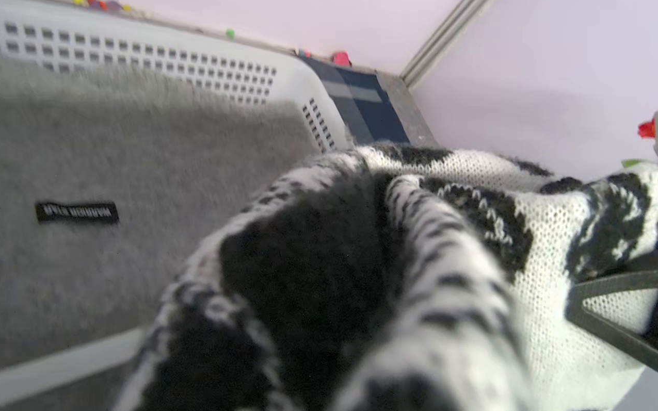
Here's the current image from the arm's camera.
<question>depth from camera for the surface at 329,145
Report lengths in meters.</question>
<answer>0.414 m</answer>
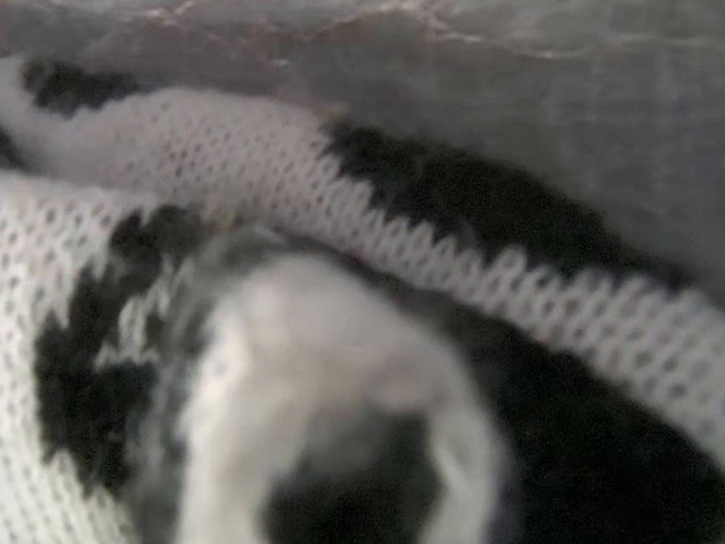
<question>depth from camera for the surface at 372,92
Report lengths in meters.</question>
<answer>0.104 m</answer>
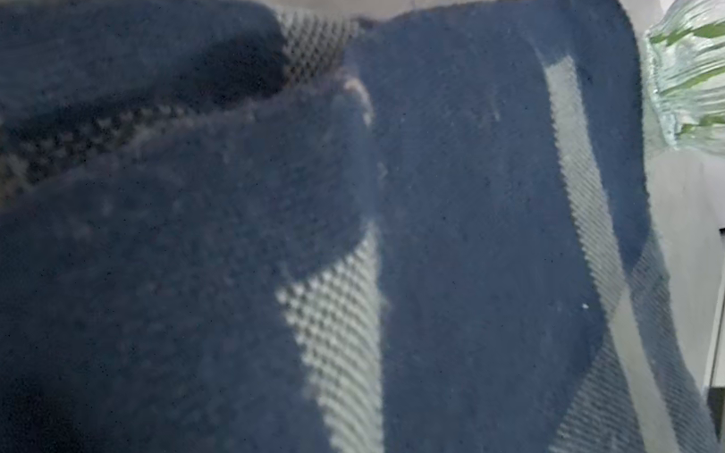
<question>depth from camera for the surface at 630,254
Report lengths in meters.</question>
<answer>0.249 m</answer>
